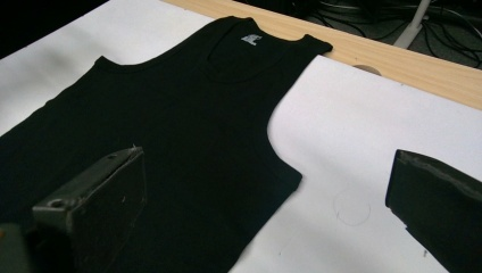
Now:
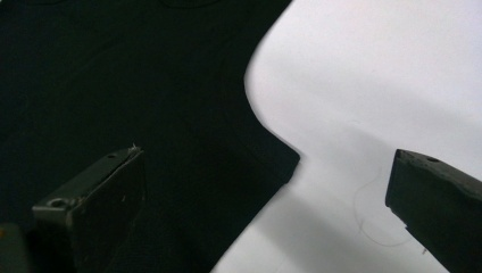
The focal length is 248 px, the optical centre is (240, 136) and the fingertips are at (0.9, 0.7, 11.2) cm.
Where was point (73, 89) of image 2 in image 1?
[151, 131]
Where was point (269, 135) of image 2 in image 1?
[281, 162]
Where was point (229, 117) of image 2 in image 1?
[257, 151]
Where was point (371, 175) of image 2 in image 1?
[343, 187]
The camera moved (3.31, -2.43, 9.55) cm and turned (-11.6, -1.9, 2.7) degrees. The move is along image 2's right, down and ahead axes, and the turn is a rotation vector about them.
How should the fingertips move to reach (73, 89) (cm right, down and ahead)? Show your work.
In image 1: (151, 131)
Lens distortion: small
Corrected for the turn = (151, 131) rotated by (11.6, 1.9, -2.7) degrees = (157, 84)
Parallax in x = 157 - 73 = 84 px
Pixels from centre = 157 - 240 = -83 px
Depth = (focal length * move right - pixels from centre * move ahead) / parallax = (248 * 3.31 - (-83) * 9.55) / 84 = (820.88 - (-792.65)) / 84 = 1613.53 / 84 = 19.2 cm
Right of the camera: about -13.1 cm
Down from the camera: about -3.7 cm
Offset = (right, down, depth) - fingertips = (-13.1, -3.7, 19.2) - (0.9, 0.7, 11.2) = (-14.0, -4.4, 8.0) cm
Would closing now pinch that exact spot? no
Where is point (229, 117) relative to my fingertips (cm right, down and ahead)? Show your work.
In image 1: (257, 151)
Lens distortion: small
Corrected for the turn = (257, 151) rotated by (11.6, 1.9, -2.7) degrees = (265, 99)
Parallax in x = 265 - 229 = 36 px
Pixels from centre = 265 - 240 = 25 px
Depth = (focal length * move right - pixels from centre * move ahead) / parallax = (248 * 3.31 - 25 * 9.55) / 36 = (820.88 - 238.75) / 36 = 582.13 / 36 = 16.2 cm
Right of the camera = (x - centre x) * depth / focal length = (229 - 240) * 16.2 / 248 = -0.7 cm
Down from the camera = (y - centre y) * depth / focal length = (117 - 136) * 16.2 / 248 = -1.2 cm
Offset = (right, down, depth) - fingertips = (-0.7, -1.2, 16.2) - (0.9, 0.7, 11.2) = (-1.6, -1.9, 5.0) cm
Would closing now pinch that exact spot? no
